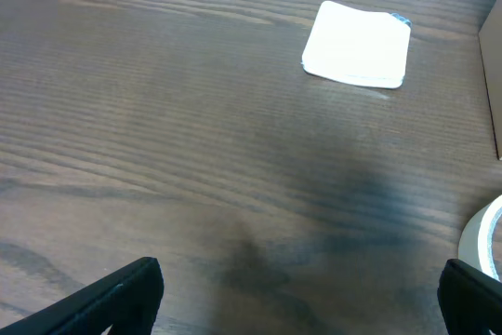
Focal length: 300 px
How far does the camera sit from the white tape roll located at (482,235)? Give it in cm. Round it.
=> ~16 cm
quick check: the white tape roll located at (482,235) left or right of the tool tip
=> Right
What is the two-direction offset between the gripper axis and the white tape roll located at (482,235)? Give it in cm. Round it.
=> Right: 10 cm, down: 3 cm
